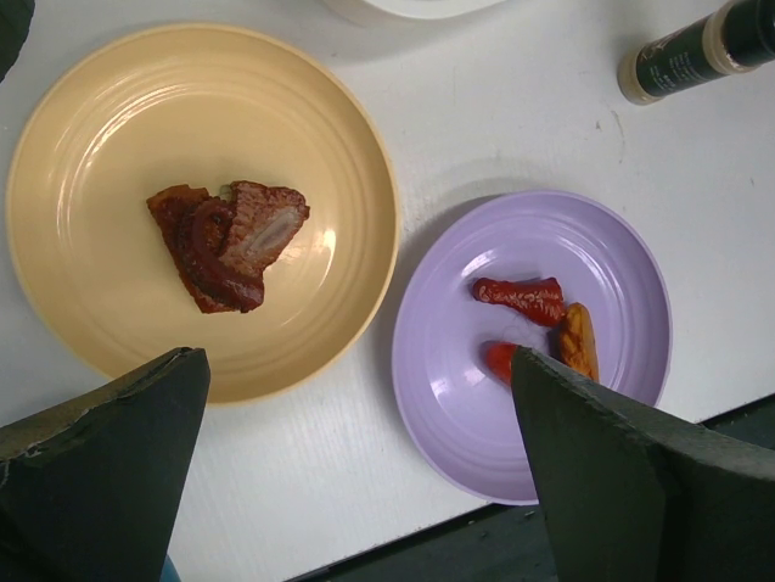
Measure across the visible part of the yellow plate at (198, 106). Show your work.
Real size ≈ 19.8 cm
Opposite edges: (14, 159), (394, 260)
Apparent size = √((394 - 14)² + (260 - 159)²) = 393 px
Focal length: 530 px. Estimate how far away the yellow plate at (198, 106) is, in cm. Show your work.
Distance from the camera = focal length · real size / apparent size = 530 · 19.8 / 393 = 26.7 cm
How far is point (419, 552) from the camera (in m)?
0.35
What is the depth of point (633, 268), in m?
0.35
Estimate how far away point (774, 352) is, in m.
0.41
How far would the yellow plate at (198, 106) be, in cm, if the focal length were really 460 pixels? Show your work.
Distance from the camera = focal length · real size / apparent size = 460 · 19.8 / 393 = 23.2 cm
